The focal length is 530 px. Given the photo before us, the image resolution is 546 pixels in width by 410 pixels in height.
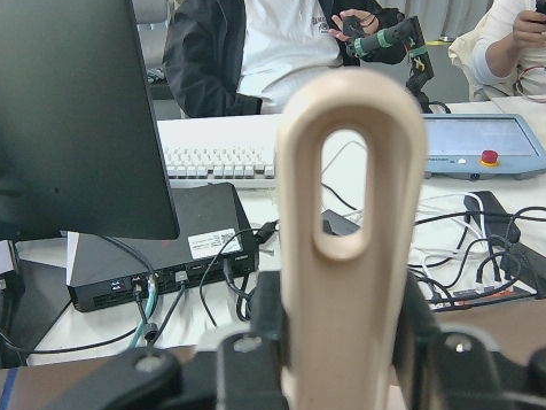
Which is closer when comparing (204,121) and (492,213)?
(492,213)

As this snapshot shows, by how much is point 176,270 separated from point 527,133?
2.691 feet

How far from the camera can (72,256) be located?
755mm

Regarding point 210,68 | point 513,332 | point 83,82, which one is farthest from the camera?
point 210,68

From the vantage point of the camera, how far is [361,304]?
0.465 ft

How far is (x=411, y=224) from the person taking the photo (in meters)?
0.121

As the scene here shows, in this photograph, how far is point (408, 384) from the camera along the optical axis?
0.408ft

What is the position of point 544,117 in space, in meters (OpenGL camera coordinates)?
(0.676, 0.217, -1.289)

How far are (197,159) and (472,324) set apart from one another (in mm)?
574

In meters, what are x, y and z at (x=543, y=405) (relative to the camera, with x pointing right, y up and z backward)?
(0.051, -0.038, -0.099)

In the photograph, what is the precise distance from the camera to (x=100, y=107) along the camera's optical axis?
53.5 centimetres

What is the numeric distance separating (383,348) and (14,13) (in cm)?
49.6

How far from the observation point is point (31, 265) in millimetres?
808

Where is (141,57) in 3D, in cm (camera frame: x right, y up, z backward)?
(-12.3, 13.8, -49.8)

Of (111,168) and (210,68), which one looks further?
(210,68)

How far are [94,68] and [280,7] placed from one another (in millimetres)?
1033

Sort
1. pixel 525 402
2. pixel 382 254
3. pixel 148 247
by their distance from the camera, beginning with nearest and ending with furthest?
pixel 525 402
pixel 382 254
pixel 148 247

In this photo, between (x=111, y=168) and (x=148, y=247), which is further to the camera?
(x=148, y=247)

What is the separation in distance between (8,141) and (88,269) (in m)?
0.214

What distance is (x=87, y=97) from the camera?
1.742 feet

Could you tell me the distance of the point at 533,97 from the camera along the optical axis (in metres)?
1.394

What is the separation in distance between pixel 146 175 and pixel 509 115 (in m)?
0.940

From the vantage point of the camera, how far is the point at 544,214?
3.000 ft
